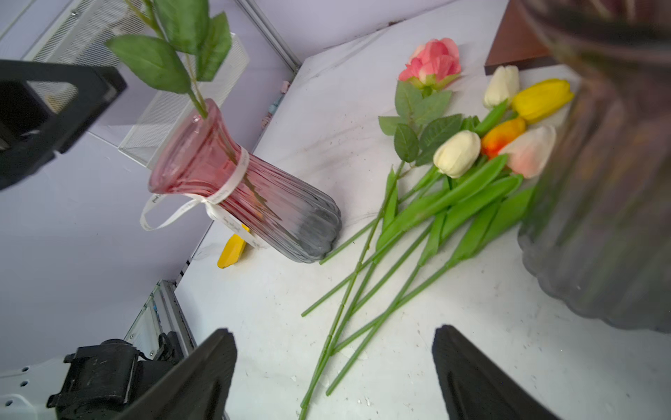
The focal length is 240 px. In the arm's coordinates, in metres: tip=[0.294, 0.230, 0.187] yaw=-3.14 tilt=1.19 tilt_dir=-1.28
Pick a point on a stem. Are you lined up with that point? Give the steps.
Stem: at (409, 282)
Going straight down, the gripper lands at: (444, 368)
Error right in the picture ≈ -0.014 m
Error up in the picture ≈ 0.071 m
Picture right, in the arm's axes = (cos(yaw), sin(yaw)) = (cos(-3.14), sin(-3.14)) = (-1.000, -0.002)
Picture up, in the arm's axes = (-sin(yaw), cos(yaw)) = (0.002, -1.000)
Move = error right · picture right + error up · picture up = -0.014 · (-1.000, -0.002) + 0.071 · (0.002, -1.000) = (0.014, -0.071) m
New position = tip + move = (0.294, 0.230) + (0.014, -0.071) = (0.308, 0.159) m
Distance to move = √(0.014² + (-0.071)²) = 0.072 m
Lined up (within 0.02 m)? 0.072 ≥ 0.02, so no
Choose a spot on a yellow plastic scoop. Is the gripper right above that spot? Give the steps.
Yellow plastic scoop: at (234, 248)
Going straight down, the gripper lands at: (444, 368)
Error right in the picture ≈ -0.353 m
Error up in the picture ≈ 0.199 m
Picture right, in the arm's axes = (cos(yaw), sin(yaw)) = (cos(-3.14), sin(-3.14)) = (-1.000, -0.002)
Picture up, in the arm's axes = (-sin(yaw), cos(yaw)) = (0.002, -1.000)
Move = error right · picture right + error up · picture up = -0.353 · (-1.000, -0.002) + 0.199 · (0.002, -1.000) = (0.353, -0.198) m
New position = tip + move = (0.294, 0.230) + (0.353, -0.198) = (0.647, 0.032) m
Distance to move = √(0.353² + (-0.198)²) = 0.405 m
Lined up (within 0.02 m)? 0.405 ≥ 0.02, so no
